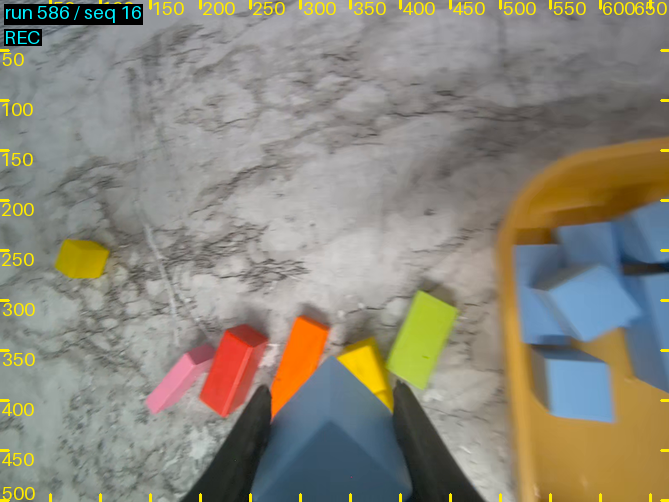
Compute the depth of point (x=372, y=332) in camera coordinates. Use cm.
about 23.4 cm

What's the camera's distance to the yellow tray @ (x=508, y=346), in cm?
about 14.6 cm

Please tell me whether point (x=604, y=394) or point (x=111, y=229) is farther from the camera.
point (x=111, y=229)

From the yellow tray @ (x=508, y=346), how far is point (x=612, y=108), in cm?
about 18.6 cm

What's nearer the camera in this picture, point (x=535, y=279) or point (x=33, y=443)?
point (x=535, y=279)

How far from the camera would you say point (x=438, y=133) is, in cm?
about 23.1 cm

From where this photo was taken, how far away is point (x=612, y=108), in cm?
about 19.9 cm

